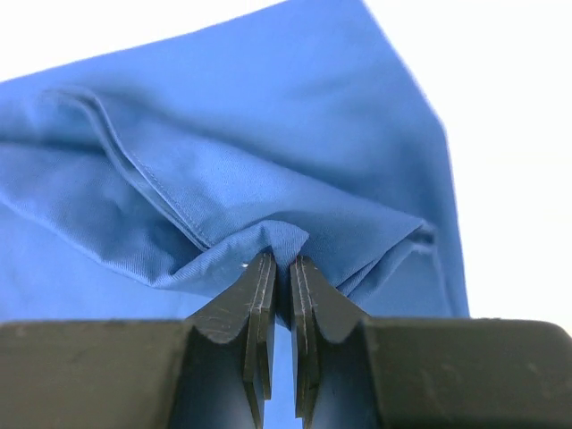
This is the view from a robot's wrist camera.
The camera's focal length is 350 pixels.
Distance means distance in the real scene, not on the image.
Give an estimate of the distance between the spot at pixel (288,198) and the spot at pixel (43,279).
Roughly 15.1 centimeters in a straight line.
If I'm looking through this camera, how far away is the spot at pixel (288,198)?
Maybe 13.9 centimeters.
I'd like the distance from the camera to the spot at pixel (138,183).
The camera is 15.1 centimeters from the spot at pixel (138,183).
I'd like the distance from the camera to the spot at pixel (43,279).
That's 19.2 centimeters.
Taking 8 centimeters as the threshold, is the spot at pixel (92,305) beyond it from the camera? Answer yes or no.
yes
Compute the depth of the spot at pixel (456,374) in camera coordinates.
The spot at pixel (456,374) sits about 2.9 centimeters away.
